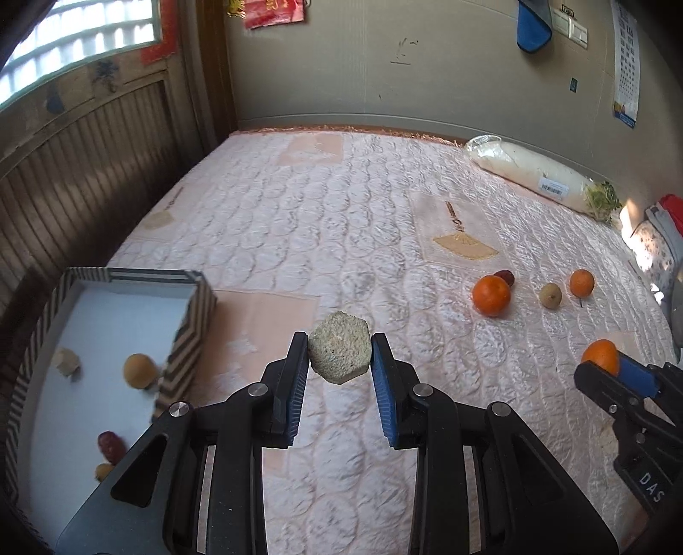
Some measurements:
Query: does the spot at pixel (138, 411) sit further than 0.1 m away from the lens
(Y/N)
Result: Y
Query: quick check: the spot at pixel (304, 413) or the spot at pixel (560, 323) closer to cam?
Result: I'd say the spot at pixel (304, 413).
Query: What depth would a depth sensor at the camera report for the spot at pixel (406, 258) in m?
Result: 0.241 m from the camera.
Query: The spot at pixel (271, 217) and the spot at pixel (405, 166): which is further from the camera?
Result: The spot at pixel (405, 166) is the farther one.
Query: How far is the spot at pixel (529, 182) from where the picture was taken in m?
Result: 0.331 m.
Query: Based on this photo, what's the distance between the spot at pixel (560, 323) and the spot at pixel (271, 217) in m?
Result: 0.329 m or so.
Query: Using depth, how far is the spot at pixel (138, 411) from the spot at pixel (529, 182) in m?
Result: Straight line: 0.573 m.
